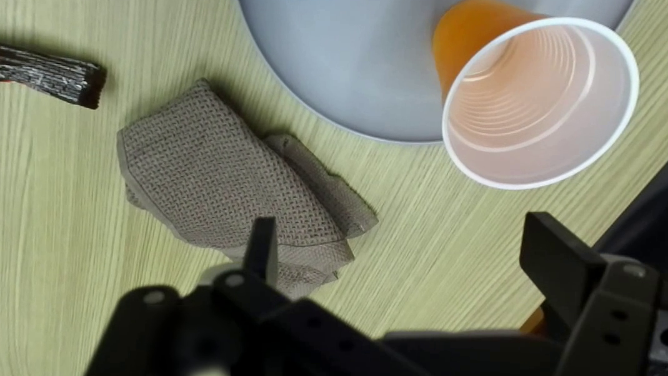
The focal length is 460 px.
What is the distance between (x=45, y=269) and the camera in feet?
1.509

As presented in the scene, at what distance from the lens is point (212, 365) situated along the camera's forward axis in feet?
0.324

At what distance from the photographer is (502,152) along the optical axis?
0.907ft

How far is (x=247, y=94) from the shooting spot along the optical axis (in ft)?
1.163

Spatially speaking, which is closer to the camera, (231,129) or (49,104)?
(231,129)

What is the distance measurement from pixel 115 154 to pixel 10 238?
6.36 inches

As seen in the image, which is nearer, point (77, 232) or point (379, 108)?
point (379, 108)

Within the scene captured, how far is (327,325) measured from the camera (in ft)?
0.291

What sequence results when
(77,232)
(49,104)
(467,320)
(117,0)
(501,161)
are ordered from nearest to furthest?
(501,161), (117,0), (49,104), (77,232), (467,320)

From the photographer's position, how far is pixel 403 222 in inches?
16.58

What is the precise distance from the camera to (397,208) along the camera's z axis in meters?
0.412

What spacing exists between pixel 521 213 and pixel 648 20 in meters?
0.173

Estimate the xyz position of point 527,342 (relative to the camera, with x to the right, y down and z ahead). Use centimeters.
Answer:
(3.8, 3.1, 9.3)

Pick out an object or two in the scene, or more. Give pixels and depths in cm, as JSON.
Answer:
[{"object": "crumpled grey-brown cloth", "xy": [229, 174], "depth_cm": 35.1}, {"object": "dark-wrapped bar", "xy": [13, 68], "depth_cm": 31.3}]

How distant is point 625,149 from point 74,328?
0.577m

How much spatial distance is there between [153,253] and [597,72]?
0.396 metres

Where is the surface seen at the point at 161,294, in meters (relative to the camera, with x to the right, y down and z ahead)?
(-0.040, 0.025, 0.105)

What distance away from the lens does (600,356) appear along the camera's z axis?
80 mm
